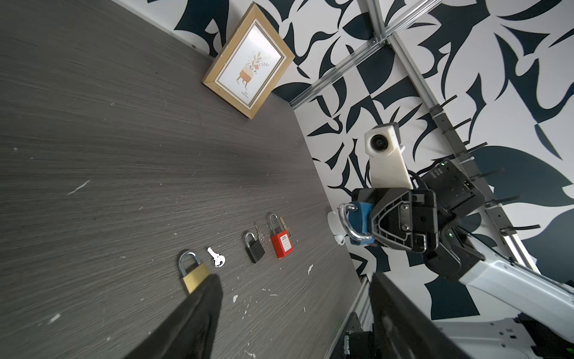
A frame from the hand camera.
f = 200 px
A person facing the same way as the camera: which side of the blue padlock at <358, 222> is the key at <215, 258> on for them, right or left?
left

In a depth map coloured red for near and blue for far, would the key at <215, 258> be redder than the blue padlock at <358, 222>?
no

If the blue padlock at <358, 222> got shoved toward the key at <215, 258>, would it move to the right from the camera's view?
no

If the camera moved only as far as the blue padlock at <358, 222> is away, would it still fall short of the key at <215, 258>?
yes

